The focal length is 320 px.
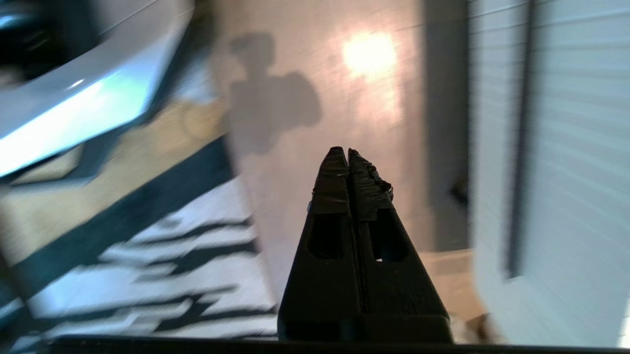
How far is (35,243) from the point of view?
0.712 metres

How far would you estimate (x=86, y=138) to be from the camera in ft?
1.330

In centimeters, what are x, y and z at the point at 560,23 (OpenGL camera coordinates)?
(22.6, 14.5, -28.8)

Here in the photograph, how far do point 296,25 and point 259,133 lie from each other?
211 mm

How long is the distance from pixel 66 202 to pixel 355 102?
0.650 m

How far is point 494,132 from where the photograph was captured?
431 millimetres

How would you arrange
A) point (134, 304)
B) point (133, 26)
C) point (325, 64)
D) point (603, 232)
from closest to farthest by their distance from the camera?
point (603, 232), point (133, 26), point (325, 64), point (134, 304)

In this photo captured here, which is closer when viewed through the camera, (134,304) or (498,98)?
(498,98)

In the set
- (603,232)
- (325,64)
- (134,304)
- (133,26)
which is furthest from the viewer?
(134,304)

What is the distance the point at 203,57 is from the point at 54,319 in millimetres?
762

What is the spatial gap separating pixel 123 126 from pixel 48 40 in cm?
11.5

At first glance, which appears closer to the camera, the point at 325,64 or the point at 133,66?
the point at 133,66

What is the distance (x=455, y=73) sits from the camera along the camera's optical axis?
589 mm

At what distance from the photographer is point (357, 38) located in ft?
1.874

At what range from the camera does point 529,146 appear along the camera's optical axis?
36.0cm

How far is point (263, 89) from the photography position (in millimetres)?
603

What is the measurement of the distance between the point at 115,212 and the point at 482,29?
2.507ft

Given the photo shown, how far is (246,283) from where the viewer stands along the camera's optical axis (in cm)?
75.5

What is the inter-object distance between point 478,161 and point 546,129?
17.6 centimetres

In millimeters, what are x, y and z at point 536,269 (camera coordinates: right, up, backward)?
(269, -109, -382)

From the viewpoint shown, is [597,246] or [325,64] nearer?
[597,246]

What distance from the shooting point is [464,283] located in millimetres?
766

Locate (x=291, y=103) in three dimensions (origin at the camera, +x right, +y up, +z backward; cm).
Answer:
(-4.9, 14.9, -61.3)
